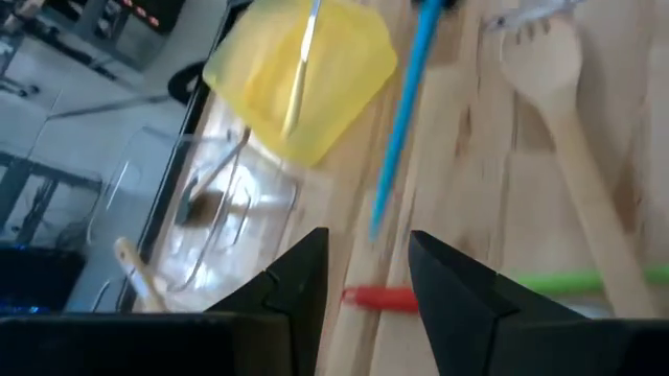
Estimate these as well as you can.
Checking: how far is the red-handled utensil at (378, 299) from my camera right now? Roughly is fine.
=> roughly 0.3 metres
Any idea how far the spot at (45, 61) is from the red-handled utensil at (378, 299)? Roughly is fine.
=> roughly 4.7 metres
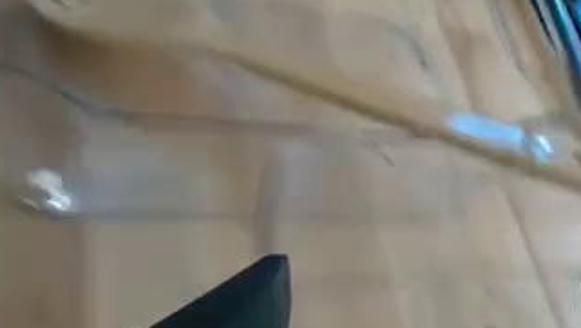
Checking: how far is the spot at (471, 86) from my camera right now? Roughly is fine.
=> roughly 0.4 metres
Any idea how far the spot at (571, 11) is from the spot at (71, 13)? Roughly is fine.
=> roughly 0.3 metres
